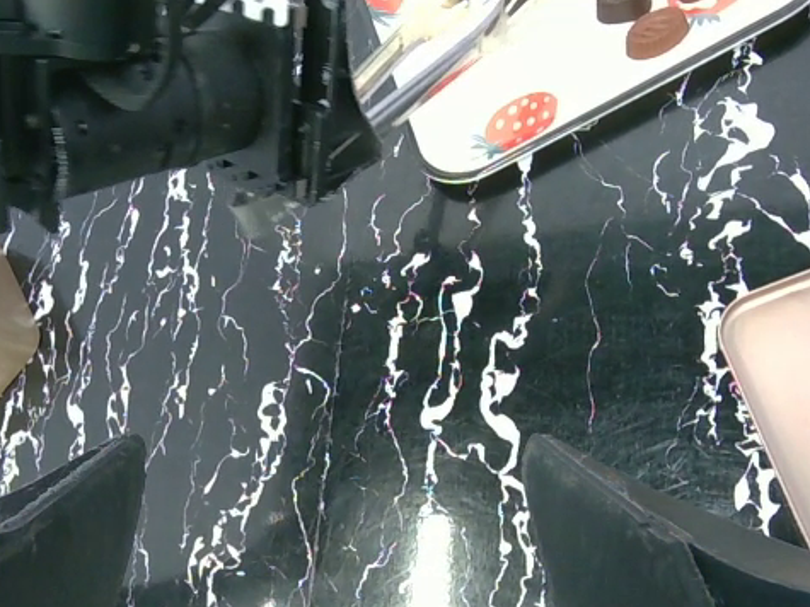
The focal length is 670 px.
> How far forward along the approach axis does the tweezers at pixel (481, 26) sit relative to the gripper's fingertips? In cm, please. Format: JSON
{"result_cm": 31.1}
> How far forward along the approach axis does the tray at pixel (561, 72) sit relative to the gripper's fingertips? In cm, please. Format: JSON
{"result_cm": 35.2}
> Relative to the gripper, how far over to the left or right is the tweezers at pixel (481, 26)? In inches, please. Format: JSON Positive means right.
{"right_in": 3.3}
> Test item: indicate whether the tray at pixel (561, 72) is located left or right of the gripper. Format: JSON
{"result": "right"}
